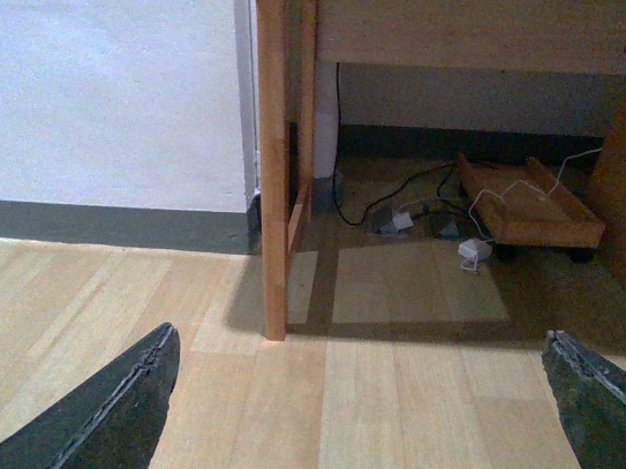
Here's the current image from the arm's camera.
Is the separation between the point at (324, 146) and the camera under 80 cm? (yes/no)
no
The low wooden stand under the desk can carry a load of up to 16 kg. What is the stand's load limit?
16 kg
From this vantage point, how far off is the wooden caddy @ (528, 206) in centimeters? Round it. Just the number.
120
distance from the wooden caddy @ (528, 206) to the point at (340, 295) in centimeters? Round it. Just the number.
61
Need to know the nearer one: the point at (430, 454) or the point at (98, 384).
point at (98, 384)
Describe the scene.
The view is low across a pale plank floor towards a white wall with a dark grey baseboard. A wooden desk or table stands on the right, with black and white cables, plugs and a low wooden stand on dark feet in the shade beneath it. Two dark, textured gripper fingers show at the bottom corners.
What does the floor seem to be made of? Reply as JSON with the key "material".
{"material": "wood"}
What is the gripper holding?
Nothing
